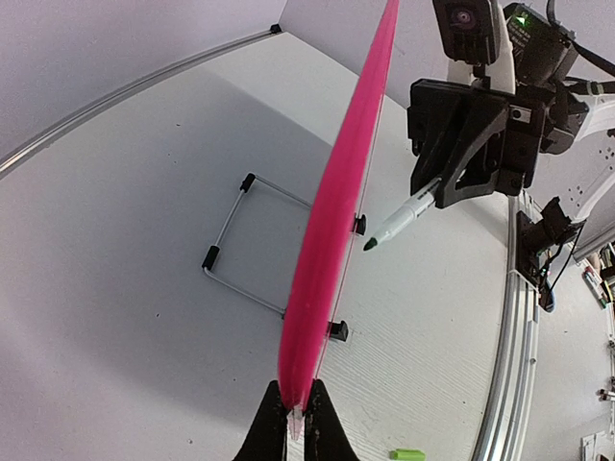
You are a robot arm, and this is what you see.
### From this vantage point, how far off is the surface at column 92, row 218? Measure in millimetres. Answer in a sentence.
The surface at column 92, row 218 is at a depth of 322 millimetres.

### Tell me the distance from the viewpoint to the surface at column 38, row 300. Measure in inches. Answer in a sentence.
The range from the camera to the surface at column 38, row 300 is 9.9 inches.

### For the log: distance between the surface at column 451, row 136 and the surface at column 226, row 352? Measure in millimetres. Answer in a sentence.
distance from the surface at column 451, row 136 to the surface at column 226, row 352 is roughly 275 millimetres

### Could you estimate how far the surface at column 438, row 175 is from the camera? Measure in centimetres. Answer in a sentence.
Looking through the camera, the surface at column 438, row 175 is about 17.7 centimetres away.

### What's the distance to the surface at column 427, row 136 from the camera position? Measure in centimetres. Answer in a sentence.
The surface at column 427, row 136 lies at roughly 18.5 centimetres from the camera.

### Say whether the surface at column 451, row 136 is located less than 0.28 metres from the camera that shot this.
Yes

